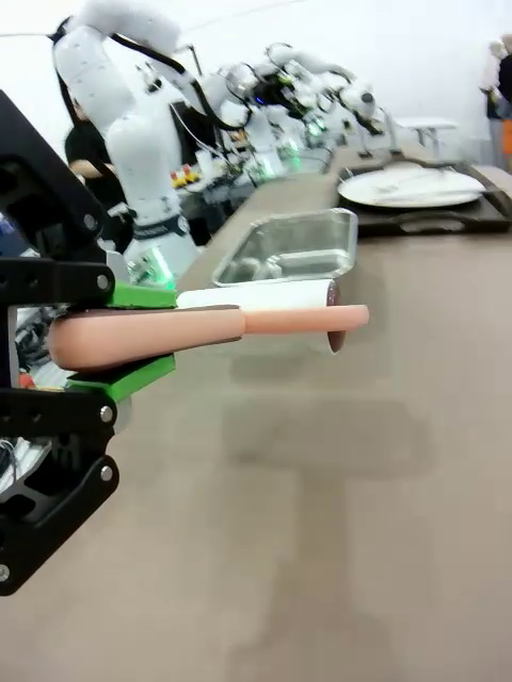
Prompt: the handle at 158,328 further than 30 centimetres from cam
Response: no

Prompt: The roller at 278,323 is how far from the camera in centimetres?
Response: 18.0 centimetres

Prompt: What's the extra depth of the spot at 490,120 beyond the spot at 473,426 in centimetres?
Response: 328.3 centimetres

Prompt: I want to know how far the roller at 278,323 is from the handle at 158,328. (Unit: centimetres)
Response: 6.7 centimetres

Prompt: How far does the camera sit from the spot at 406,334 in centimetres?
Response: 31.6 centimetres

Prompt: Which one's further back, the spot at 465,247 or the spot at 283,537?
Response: the spot at 465,247

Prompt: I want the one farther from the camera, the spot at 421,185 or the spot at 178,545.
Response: the spot at 421,185

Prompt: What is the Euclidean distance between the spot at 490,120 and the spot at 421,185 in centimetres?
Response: 458.6 centimetres

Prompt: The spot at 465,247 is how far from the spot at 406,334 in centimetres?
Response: 20.4 centimetres

